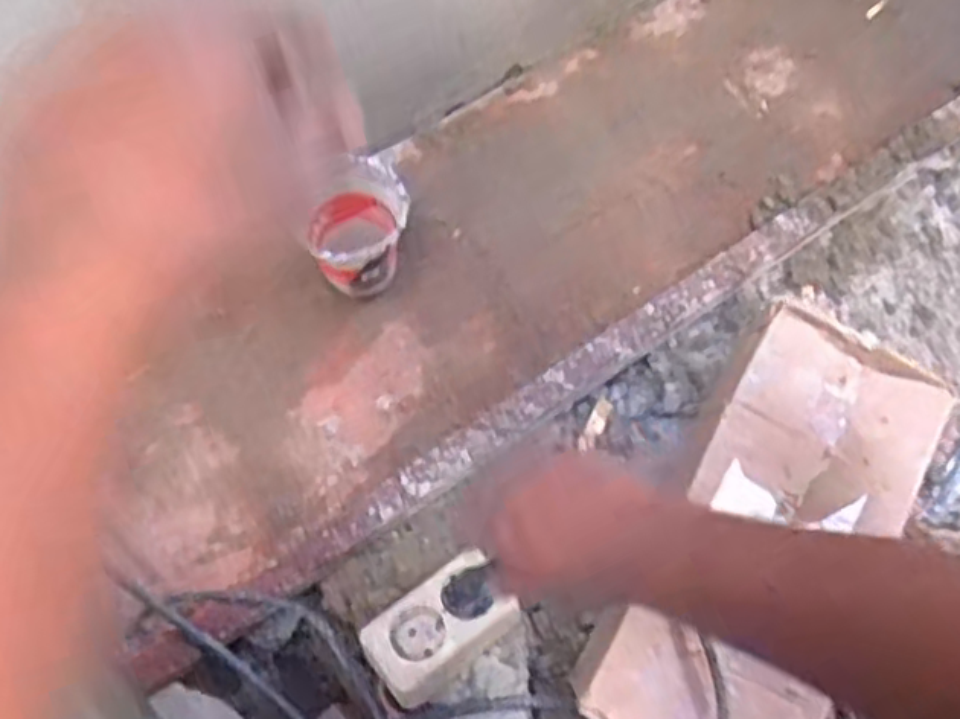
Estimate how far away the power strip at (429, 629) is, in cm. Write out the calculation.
Opposite edges: (389, 693), (516, 598)
Real size ≈ 10.8 cm
Size in pixels = sqrt((516 - 389)^2 + (693 - 598)^2) = 159 px
Focal length ≈ 910 px
Depth = focal length * real size / size in pixels = 910 * 10.8 / 159 = 61.8 cm
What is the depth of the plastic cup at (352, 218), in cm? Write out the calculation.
Opposite edges: (357, 155), (357, 298)
Real size ≈ 11.7 cm
Size in pixels = 298 - 155 = 143 px
Depth = focal length * real size / size in pixels = 910 * 11.7 / 143 = 74.5 cm
